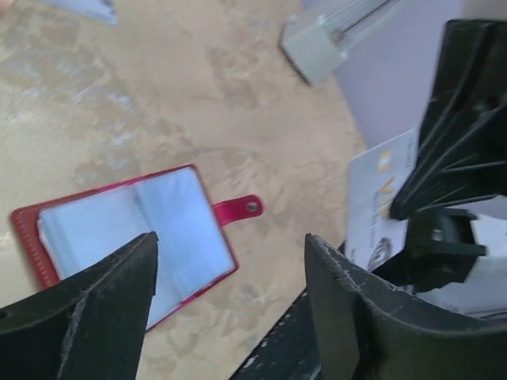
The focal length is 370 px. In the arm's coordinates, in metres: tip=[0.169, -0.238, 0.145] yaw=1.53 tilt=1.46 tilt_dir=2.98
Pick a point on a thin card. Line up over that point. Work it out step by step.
Thin card: pixel (378, 173)
Going straight down, the gripper lands at: (79, 301)
Error right in the picture ≈ 0.066 m
Error up in the picture ≈ 0.047 m
Picture right, in the arm's axes = (cos(yaw), sin(yaw)) = (cos(1.53), sin(1.53)) = (0.041, 0.999)
Picture up, in the arm's axes = (-sin(yaw), cos(yaw)) = (-0.999, 0.041)
Move = error right × picture right + error up × picture up = 0.066 × (0.041, 0.999) + 0.047 × (-0.999, 0.041) = (-0.044, 0.068) m
Target = tip + move = (0.169, -0.238) + (-0.044, 0.068) = (0.125, -0.170) m
Distance to move = √((-0.044)² + 0.068²) = 0.081 m
Lined up before moving (within 0.02 m)? 0.081 ≥ 0.02, so no
